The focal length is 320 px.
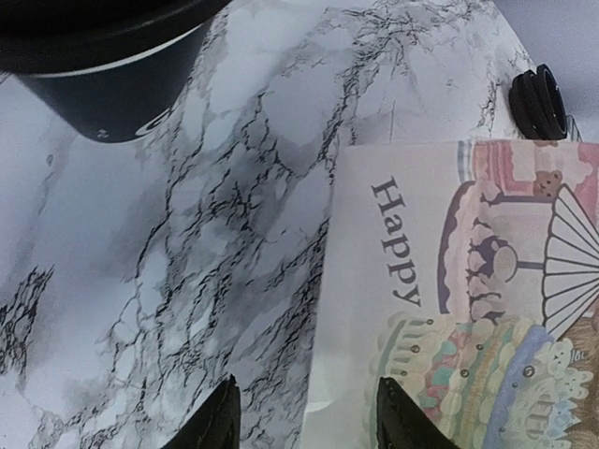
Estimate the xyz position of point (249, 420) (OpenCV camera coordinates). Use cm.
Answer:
(-3.3, 11.1, 16.0)

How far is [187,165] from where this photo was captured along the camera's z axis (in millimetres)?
153

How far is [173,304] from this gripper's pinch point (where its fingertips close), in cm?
8.9

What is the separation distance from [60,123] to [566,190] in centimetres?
23.2

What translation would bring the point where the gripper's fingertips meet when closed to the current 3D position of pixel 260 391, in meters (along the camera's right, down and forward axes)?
(-0.027, 0.039, 0.072)

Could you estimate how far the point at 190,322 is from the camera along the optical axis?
151 mm

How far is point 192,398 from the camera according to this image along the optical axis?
0.485 ft

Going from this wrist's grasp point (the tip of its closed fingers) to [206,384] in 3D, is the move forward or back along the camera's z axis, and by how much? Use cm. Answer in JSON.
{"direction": "forward", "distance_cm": 5.9}

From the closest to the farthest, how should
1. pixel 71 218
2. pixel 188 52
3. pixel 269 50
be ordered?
1. pixel 188 52
2. pixel 71 218
3. pixel 269 50

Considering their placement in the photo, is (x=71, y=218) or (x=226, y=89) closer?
(x=71, y=218)

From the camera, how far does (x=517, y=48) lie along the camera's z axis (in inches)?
12.98

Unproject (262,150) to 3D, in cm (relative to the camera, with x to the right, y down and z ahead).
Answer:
(-2.4, -4.5, 17.1)

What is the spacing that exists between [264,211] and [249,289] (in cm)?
4.3

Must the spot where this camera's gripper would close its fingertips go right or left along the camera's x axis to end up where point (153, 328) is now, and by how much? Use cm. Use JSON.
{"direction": "left", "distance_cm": 7.8}

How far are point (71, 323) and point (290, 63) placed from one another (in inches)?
7.64

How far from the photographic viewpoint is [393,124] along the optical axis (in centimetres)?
21.1

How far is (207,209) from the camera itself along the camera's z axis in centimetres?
15.7

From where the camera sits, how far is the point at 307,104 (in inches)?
7.21

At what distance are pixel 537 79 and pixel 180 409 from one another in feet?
1.408

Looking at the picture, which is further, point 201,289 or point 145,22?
point 201,289

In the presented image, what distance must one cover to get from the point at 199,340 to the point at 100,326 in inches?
2.08

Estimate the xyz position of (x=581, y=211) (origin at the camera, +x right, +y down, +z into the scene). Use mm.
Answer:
(102, -7, 85)

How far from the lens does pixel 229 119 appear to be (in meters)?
0.163

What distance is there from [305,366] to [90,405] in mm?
127

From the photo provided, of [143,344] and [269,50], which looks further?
[269,50]

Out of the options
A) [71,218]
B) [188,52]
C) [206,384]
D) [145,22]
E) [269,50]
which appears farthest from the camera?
[269,50]

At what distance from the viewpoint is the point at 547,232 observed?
9.3 centimetres
